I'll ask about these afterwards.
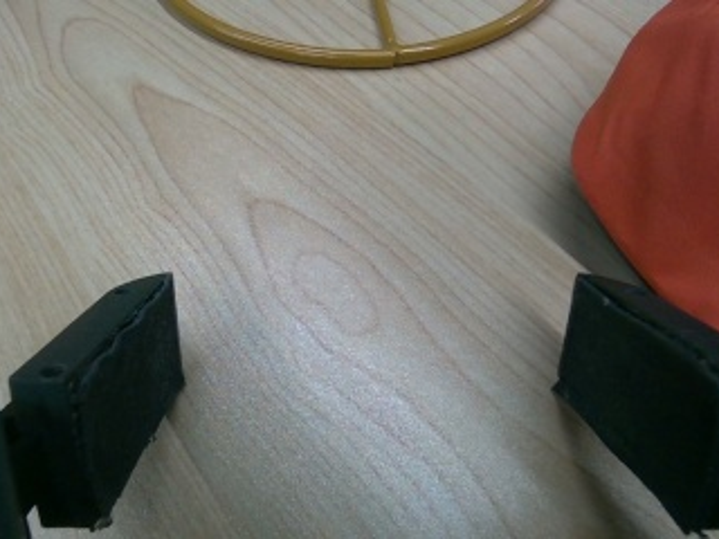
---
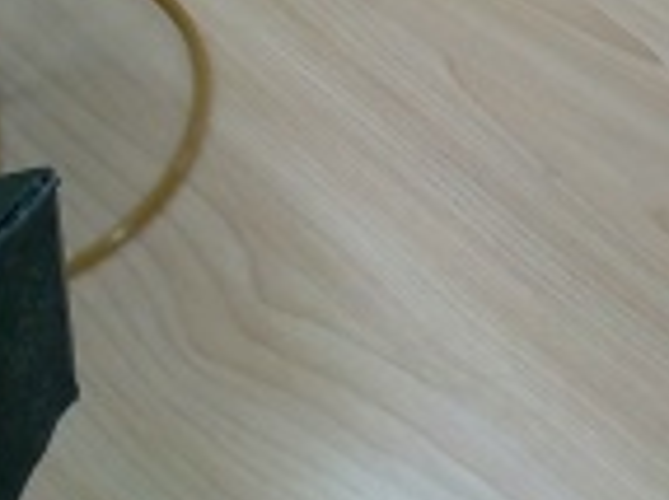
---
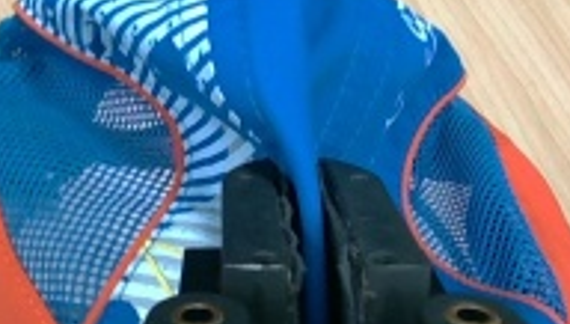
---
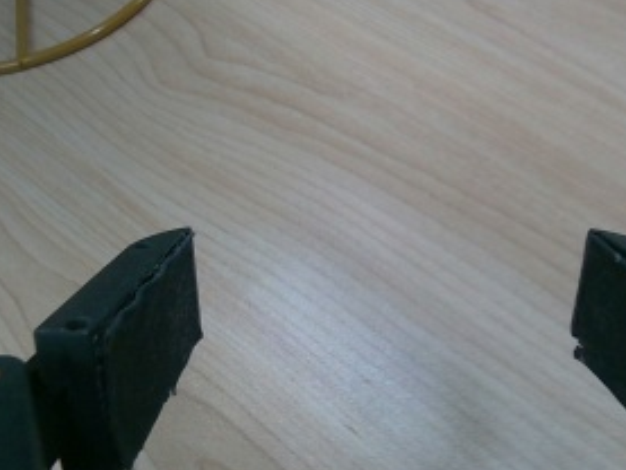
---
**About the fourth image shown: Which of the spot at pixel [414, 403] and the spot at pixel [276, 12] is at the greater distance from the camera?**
The spot at pixel [276, 12]

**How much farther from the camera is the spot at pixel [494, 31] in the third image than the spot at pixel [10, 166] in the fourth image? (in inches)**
10.3 inches

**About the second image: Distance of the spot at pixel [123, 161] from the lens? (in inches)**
13.5 inches

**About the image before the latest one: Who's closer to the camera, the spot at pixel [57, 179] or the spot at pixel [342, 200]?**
The spot at pixel [342, 200]

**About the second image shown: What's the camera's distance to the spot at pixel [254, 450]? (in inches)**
11.5 inches

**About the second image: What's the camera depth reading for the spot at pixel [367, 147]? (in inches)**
13.4 inches

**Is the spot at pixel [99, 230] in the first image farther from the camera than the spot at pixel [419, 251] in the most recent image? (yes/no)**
No

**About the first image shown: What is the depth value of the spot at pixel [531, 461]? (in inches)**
3.7 inches

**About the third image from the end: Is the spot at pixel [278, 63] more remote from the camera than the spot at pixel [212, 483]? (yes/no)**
Yes

